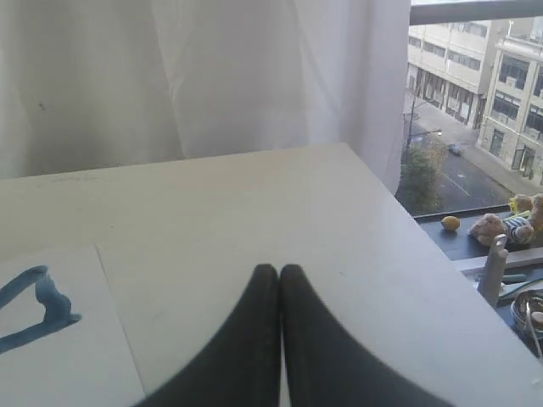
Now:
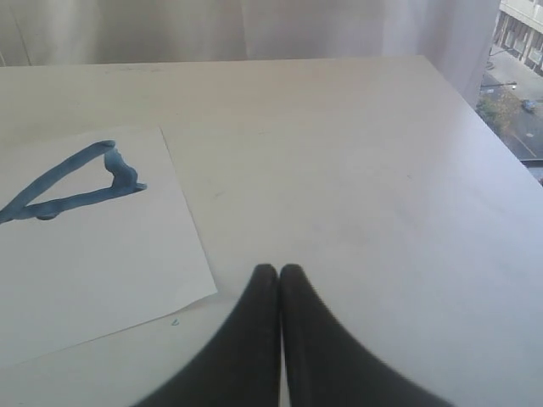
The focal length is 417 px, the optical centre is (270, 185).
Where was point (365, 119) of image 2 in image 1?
[295, 210]
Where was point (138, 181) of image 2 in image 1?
[72, 311]
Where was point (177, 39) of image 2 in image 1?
[111, 142]
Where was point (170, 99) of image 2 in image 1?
[105, 209]
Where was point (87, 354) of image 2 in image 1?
out of view
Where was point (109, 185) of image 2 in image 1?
[41, 319]
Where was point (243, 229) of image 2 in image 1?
[182, 352]
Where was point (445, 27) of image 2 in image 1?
[359, 108]
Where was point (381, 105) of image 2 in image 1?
[309, 193]
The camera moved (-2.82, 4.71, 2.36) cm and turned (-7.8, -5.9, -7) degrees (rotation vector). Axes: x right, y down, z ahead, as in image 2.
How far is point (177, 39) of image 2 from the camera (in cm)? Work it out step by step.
Match in image 1: (111, 142)
Lens distortion: small
Without the rotation = (111, 142) rotated by (7.8, 5.9, 7) degrees = (165, 69)
Shift in y = 69 − 39 = 30 px
Pixels from centre = 69 − 185 = -116 px
Depth = (focal length × move down − pixels from centre × move ahead) ÷ shift = (417 × 4.71 − (-116) × 2.36) ÷ 30 = (1964.07 − (-273.76)) ÷ 30 = 2237.83 ÷ 30 = 74.6 cm
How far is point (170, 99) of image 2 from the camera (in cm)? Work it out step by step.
Match in image 1: (105, 209)
Lens distortion: small
Without the rotation = (105, 209) rotated by (7.8, 5.9, 7) degrees = (154, 135)
Shift in y = 135 − 99 = 36 px
Pixels from centre = 135 − 185 = -50 px
Depth = (focal length × move down − pixels from centre × move ahead) ÷ shift = (417 × 4.71 − (-50) × 2.36) ÷ 36 = (1964.07 − (-118)) ÷ 36 = 2082.07 ÷ 36 = 57.8 cm
